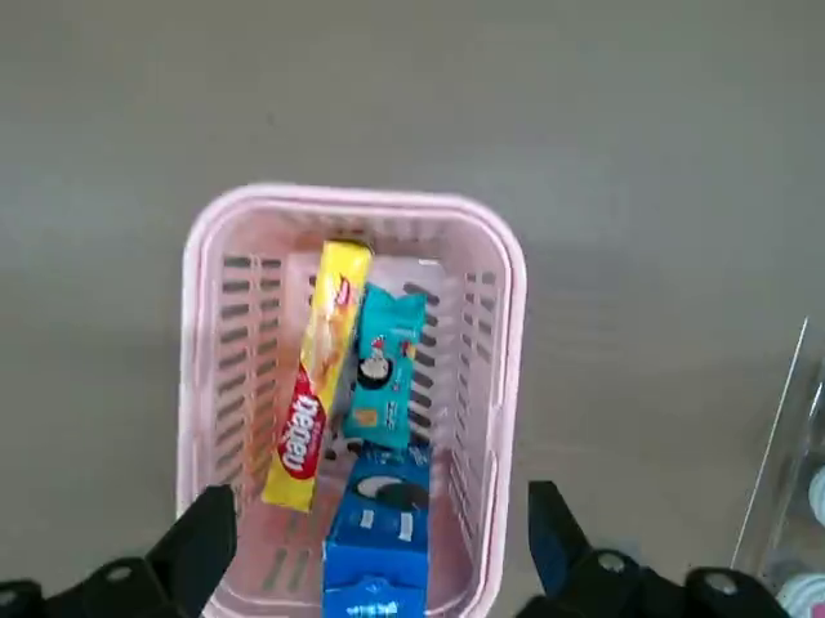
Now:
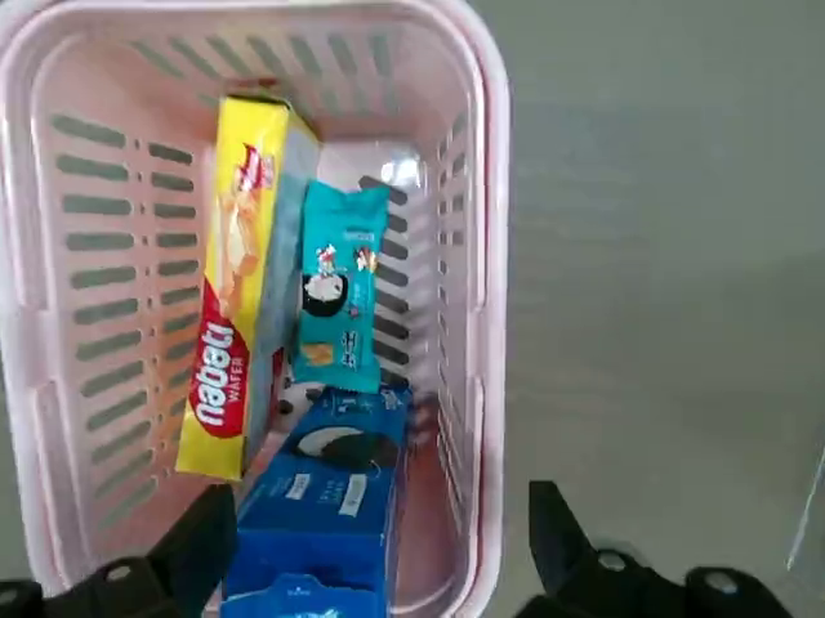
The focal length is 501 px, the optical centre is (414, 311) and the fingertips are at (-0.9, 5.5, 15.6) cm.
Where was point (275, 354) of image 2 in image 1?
[335, 417]
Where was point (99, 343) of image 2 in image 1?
[226, 407]
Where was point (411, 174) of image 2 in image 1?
[442, 284]
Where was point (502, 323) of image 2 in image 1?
[514, 416]
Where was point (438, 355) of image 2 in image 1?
[455, 423]
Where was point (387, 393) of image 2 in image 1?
[414, 449]
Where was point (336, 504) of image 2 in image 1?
[396, 532]
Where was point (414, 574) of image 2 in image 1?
[438, 587]
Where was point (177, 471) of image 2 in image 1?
[261, 501]
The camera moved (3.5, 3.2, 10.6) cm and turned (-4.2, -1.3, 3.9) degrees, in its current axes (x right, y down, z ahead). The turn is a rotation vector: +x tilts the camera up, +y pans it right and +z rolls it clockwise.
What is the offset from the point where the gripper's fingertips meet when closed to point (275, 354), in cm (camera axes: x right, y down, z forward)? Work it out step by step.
Match in image 1: (335, 417)
Lens distortion: small
Without the rotation = (335, 417) rotated by (4.2, 1.3, -3.9) degrees = (354, 384)
Disparity in x = 354 - 275 = 79 px
Pixels from centre = 354 - 414 = -60 px
Depth = (focal length * move right - pixels from centre * move ahead) / disparity = (501 * 3.5 - (-60) * 10.6) / 79 = (1753.5 - (-636)) / 79 = 2389.5 / 79 = 30.2 cm
Right of the camera = (x - centre x) * depth / focal length = (275 - 414) * 30.2 / 501 = -8.4 cm
Down from the camera = (y - centre y) * depth / focal length = (354 - 311) * 30.2 / 501 = 2.6 cm
Offset = (right, down, depth) - fingertips = (-8.4, 2.6, 30.2) - (-0.9, 5.5, 15.6) = (-7.5, -2.9, 14.6) cm
Is that point where the fingertips would close? no
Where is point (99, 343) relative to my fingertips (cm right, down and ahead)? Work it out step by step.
Match in image 1: (226, 407)
Lens distortion: small
Without the rotation = (226, 407) rotated by (4.2, 1.3, -3.9) degrees = (247, 381)
Disparity in x = 247 - 99 = 148 px
Pixels from centre = 247 - 414 = -167 px
Depth = (focal length * move right - pixels from centre * move ahead) / disparity = (501 * 3.5 - (-167) * 10.6) / 148 = (1753.5 - (-1770.2)) / 148 = 3523.7 / 148 = 23.8 cm
Right of the camera = (x - centre x) * depth / focal length = (99 - 414) * 23.8 / 501 = -15.0 cm
Down from the camera = (y - centre y) * depth / focal length = (343 - 311) * 23.8 / 501 = 1.5 cm
Offset = (right, down, depth) - fingertips = (-15.0, 1.5, 23.8) - (-0.9, 5.5, 15.6) = (-14.1, -4.0, 8.2) cm
Is that point where the fingertips would close? no
